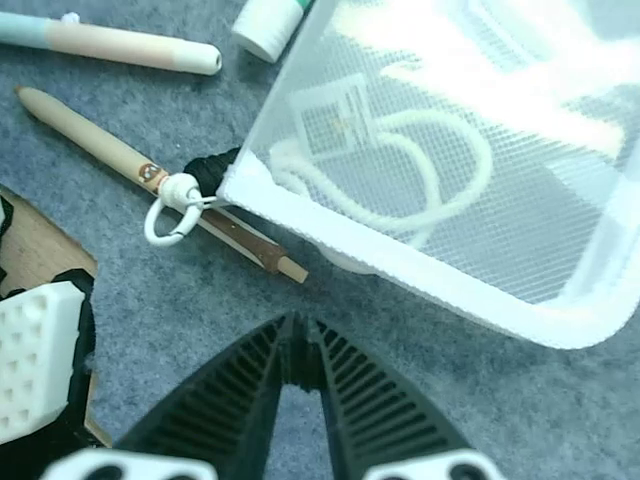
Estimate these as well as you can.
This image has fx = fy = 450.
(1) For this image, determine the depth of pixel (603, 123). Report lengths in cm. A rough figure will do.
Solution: 16 cm
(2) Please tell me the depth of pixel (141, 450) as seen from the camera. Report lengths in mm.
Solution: 78 mm
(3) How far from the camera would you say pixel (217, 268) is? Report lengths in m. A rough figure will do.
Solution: 0.18 m
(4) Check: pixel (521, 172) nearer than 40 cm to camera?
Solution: yes
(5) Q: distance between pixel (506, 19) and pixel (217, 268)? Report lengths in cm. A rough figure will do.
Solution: 14 cm
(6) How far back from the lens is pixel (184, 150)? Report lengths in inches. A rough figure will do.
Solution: 7 in
